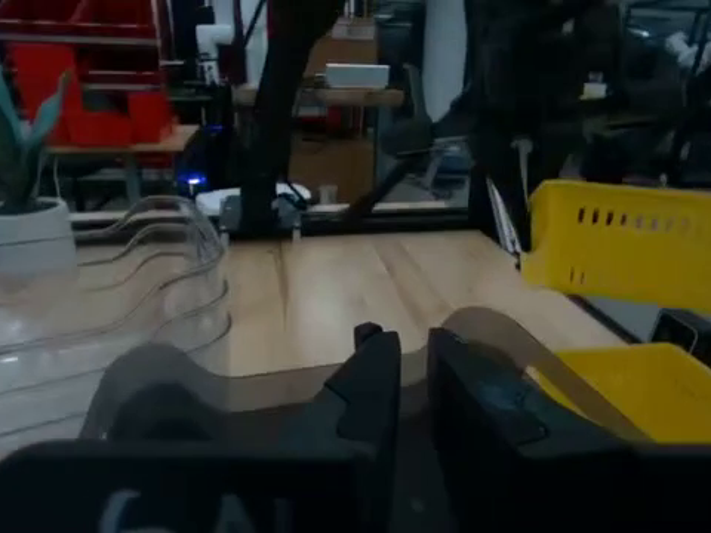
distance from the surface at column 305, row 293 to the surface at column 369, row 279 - 9.3cm
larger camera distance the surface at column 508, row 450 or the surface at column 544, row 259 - the surface at column 544, row 259
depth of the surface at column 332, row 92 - 238.8cm
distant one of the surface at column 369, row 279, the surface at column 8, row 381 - the surface at column 369, row 279
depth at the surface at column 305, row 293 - 58.7cm
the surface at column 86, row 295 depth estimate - 56.9cm
